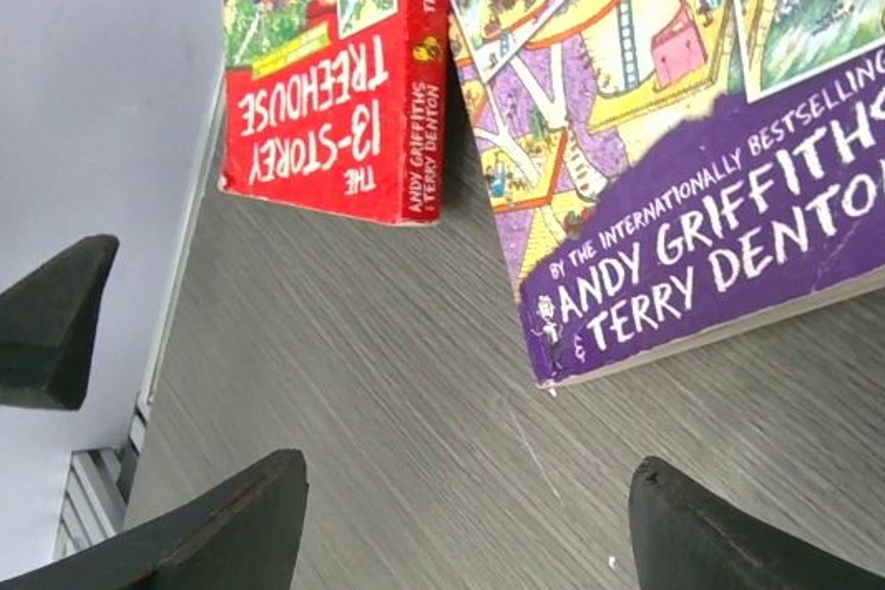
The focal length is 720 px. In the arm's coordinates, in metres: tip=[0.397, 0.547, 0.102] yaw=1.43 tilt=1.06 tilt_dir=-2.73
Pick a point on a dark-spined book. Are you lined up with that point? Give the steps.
Dark-spined book: pixel (772, 138)
Where the gripper would land if it went straight down: (656, 435)
Gap right in the picture ≈ 0.044 m
Gap up in the picture ≈ 0.070 m
Picture right, in the arm's axes = (cos(yaw), sin(yaw)) = (cos(1.43), sin(1.43)) = (0.140, 0.990)
Picture up, in the arm's axes = (-sin(yaw), cos(yaw)) = (-0.990, 0.140)
Move = gap right × picture right + gap up × picture up = 0.044 × (0.140, 0.990) + 0.070 × (-0.990, 0.140) = (-0.063, 0.053) m
Goal = tip + move = (0.397, 0.547) + (-0.063, 0.053) = (0.334, 0.600) m
Length of the move = √((-0.063)² + 0.053²) = 0.082 m
Lined up (within 0.02 m)? 0.082 ≥ 0.02, so no
